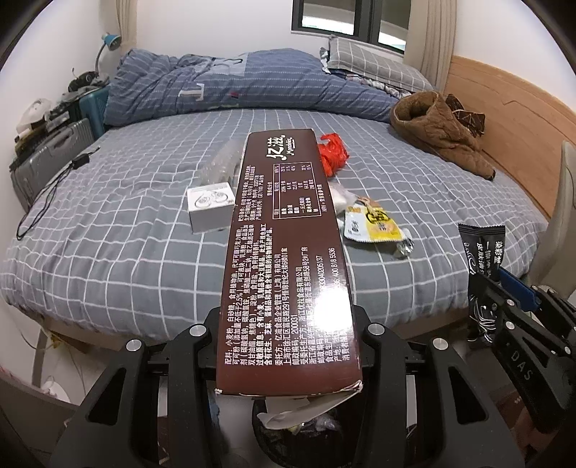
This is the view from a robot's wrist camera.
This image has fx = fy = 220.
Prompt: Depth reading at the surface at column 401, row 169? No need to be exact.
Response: Around 516 millimetres.

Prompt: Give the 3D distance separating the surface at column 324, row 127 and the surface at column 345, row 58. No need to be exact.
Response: Around 499 millimetres.

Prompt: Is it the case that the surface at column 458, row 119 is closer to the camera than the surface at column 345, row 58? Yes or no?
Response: Yes.

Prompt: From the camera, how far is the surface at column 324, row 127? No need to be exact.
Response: Around 743 millimetres.

